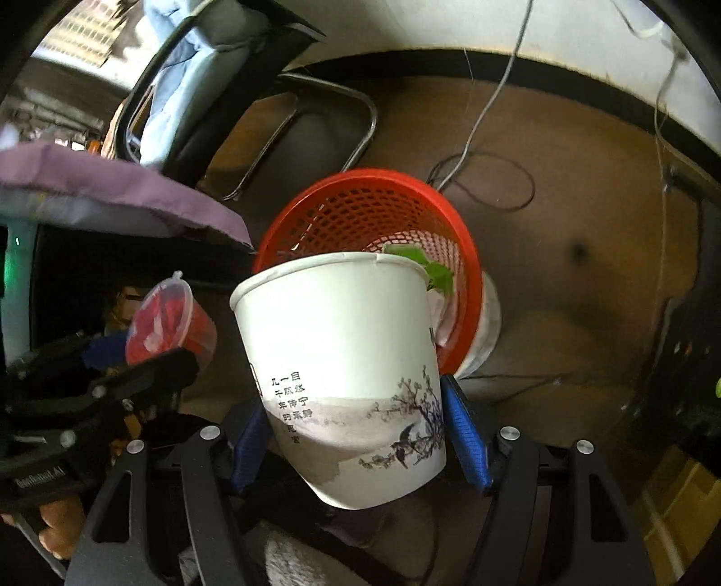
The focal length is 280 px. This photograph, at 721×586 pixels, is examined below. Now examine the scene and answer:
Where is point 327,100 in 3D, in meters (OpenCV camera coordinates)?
(-0.129, -0.779, 0.827)

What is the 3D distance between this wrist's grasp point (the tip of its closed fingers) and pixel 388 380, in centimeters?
5.1

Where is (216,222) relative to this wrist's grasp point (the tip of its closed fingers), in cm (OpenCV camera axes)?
(-12.5, -10.9, 7.8)

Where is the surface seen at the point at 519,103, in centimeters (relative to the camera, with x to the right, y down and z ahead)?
(43.7, -56.6, 51.5)

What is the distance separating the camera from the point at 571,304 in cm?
45.9

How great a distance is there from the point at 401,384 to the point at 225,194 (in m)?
1.21

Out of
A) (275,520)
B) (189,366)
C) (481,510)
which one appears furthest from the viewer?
(481,510)

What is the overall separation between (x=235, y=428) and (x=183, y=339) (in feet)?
0.16

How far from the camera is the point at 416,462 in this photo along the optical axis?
0.08 m

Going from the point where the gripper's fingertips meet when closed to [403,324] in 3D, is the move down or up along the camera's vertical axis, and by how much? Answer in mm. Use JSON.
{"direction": "up", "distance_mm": 31}

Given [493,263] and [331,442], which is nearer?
[331,442]

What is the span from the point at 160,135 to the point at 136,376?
1.718 ft

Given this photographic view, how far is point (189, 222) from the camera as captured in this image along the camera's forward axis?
0.19 m

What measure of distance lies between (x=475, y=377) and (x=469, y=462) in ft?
1.73

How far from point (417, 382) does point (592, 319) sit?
22.86 inches

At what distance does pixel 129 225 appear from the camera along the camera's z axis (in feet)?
0.51

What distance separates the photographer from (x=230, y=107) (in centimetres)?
36.6

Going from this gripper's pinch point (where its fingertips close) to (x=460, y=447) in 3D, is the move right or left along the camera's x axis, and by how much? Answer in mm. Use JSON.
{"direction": "right", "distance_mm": 31}

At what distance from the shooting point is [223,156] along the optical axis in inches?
42.47

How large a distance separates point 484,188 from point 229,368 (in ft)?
3.20

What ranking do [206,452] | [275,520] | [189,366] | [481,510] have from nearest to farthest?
1. [206,452]
2. [189,366]
3. [275,520]
4. [481,510]

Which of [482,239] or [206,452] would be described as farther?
[482,239]

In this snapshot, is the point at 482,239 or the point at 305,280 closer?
the point at 305,280

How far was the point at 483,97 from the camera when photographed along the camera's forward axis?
56.4 centimetres

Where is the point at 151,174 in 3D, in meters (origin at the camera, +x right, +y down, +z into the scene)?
(-0.160, -0.101, 0.147)

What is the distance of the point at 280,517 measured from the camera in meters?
0.25

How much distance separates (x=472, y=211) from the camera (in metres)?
0.57
